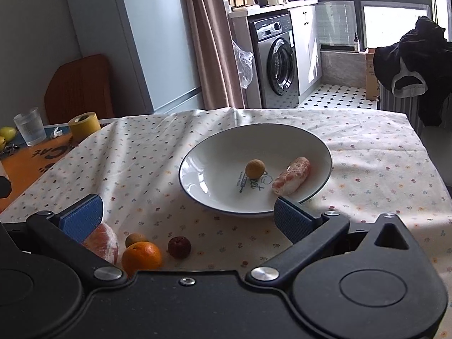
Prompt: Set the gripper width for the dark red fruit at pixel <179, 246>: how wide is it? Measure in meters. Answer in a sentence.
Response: In reality, the dark red fruit at pixel <179, 246> is 0.026m wide.

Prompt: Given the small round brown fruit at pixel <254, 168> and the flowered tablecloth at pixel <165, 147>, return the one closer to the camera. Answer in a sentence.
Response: Between the small round brown fruit at pixel <254, 168> and the flowered tablecloth, the one more in the foreground is the small round brown fruit.

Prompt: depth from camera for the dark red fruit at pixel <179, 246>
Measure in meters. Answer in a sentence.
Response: The camera sees the dark red fruit at pixel <179, 246> at a depth of 0.270m.

